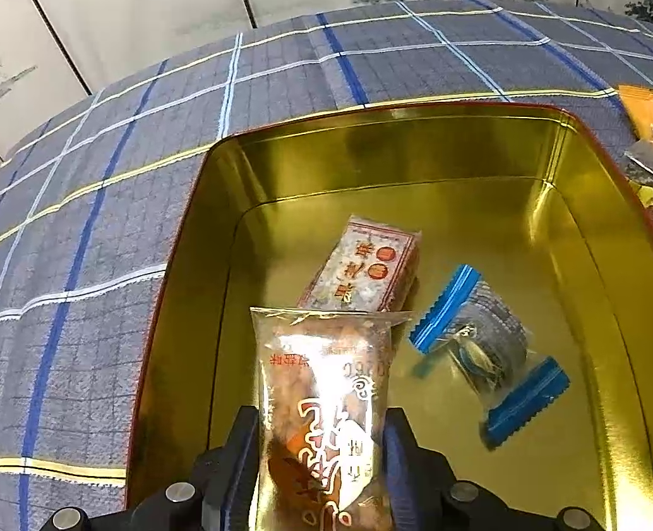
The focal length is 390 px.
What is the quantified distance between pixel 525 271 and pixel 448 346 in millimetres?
56

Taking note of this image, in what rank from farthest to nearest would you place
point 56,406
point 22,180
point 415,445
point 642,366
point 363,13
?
point 363,13 → point 22,180 → point 56,406 → point 642,366 → point 415,445

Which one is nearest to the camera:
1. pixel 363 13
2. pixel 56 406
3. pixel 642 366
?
pixel 642 366

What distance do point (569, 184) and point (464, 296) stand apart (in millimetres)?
95

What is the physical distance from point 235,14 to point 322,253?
0.928m

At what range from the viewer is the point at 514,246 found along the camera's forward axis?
167mm

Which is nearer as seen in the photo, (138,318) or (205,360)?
(205,360)

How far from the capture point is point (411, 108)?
0.162m

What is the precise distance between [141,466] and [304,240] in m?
0.126

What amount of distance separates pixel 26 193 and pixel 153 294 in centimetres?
28.4

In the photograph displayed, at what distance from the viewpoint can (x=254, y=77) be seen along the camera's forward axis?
0.327m

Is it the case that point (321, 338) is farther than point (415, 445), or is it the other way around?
point (321, 338)

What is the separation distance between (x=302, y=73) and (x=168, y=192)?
16.1cm

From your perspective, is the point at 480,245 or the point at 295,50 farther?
the point at 295,50

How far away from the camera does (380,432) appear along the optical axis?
101 millimetres

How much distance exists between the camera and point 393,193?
195mm

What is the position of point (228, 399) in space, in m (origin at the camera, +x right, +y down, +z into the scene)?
(-0.039, 0.052, 0.143)

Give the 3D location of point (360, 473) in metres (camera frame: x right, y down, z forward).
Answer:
(0.010, 0.057, 0.096)

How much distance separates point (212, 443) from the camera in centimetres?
13.2

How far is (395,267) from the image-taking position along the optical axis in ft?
0.464

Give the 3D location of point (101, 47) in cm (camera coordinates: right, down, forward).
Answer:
(-58.3, -60.7, 79.4)

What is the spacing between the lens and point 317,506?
0.092 metres

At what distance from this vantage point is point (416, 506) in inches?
2.59
